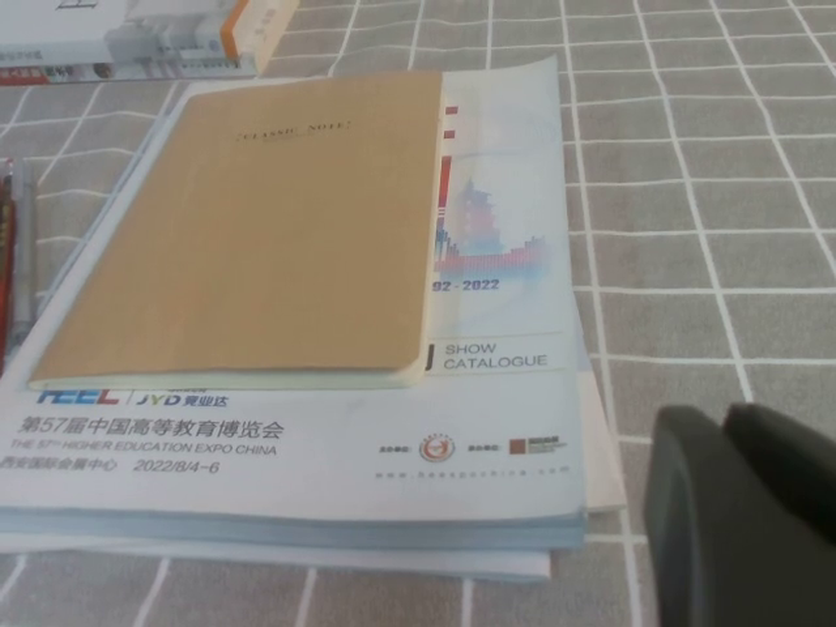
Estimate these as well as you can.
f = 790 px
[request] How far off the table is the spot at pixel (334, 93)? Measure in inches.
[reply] 1.1 inches
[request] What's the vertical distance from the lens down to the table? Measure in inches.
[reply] 8.7 inches
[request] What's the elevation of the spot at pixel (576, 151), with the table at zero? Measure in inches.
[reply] 0.0 inches
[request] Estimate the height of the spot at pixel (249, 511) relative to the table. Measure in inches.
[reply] 0.6 inches
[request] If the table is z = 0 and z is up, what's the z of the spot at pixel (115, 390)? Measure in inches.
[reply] 0.6 inches
